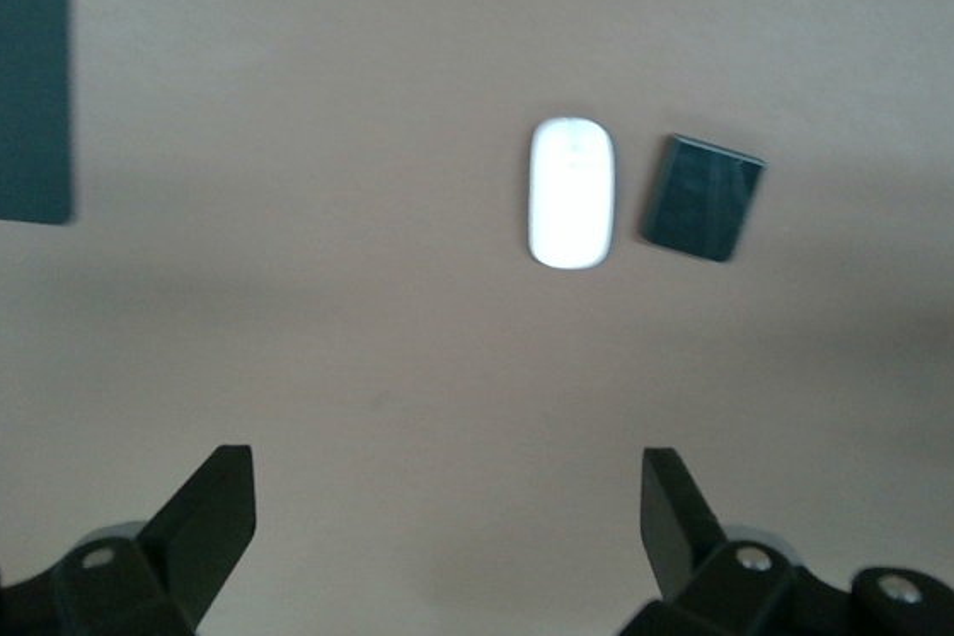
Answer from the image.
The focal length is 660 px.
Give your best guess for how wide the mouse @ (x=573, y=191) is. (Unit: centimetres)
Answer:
6.3
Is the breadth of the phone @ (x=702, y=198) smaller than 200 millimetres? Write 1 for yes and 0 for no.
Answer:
1
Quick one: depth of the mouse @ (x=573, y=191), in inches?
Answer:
19.2
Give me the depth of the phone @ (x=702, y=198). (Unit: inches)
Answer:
19.6
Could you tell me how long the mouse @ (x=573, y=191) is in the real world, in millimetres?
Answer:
113
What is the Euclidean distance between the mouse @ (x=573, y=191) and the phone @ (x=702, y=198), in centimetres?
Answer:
10.0
